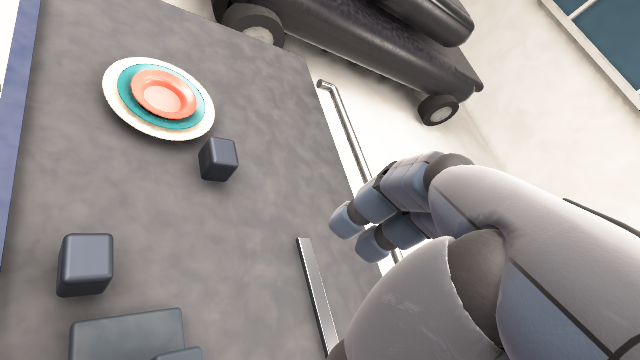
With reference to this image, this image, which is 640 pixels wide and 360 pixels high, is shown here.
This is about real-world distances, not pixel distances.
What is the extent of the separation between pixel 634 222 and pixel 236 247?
482.2 centimetres

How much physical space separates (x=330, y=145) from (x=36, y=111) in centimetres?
58.8

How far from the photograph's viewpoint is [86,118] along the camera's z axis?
1.761 feet

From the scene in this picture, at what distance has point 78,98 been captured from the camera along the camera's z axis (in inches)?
21.51

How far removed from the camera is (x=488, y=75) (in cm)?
518.4

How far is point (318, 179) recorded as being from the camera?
79.3 cm

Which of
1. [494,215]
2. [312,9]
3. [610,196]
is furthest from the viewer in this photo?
[610,196]

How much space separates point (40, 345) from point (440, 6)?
10.918ft

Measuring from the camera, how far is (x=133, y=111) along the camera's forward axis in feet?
1.846

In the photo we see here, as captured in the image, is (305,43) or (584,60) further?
(584,60)

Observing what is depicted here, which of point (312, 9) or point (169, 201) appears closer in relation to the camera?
point (169, 201)

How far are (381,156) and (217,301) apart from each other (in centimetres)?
265.1

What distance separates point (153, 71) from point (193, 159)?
0.179 m

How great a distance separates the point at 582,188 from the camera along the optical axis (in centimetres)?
417.0

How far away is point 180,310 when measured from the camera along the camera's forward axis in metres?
0.452

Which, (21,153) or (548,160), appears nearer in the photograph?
(21,153)

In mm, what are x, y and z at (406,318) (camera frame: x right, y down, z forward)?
(17, 28, 69)

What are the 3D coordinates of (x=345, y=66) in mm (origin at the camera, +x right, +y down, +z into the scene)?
(263, -1173, 3572)

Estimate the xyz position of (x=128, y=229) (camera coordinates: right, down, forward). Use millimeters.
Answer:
(-270, 70, 488)

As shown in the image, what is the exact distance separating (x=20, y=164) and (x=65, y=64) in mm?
205

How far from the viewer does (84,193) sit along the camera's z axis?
478 millimetres

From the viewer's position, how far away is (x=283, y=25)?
2463 millimetres

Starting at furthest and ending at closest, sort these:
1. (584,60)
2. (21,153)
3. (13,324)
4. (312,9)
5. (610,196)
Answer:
(584,60)
(610,196)
(312,9)
(21,153)
(13,324)
